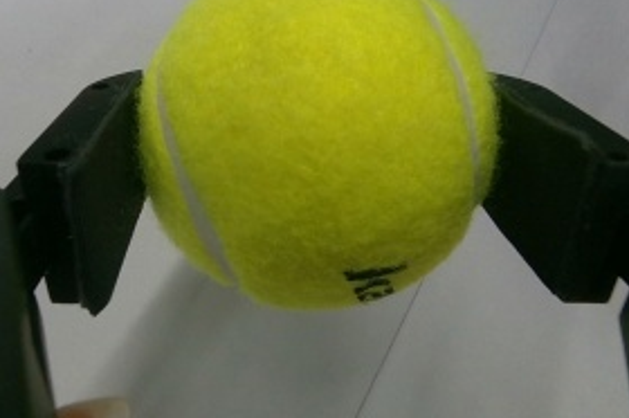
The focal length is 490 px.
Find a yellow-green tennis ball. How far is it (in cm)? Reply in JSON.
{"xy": [320, 108], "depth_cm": 7.5}
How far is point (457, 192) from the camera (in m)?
0.083
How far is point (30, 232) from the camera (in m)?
0.076
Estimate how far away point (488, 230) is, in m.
0.177
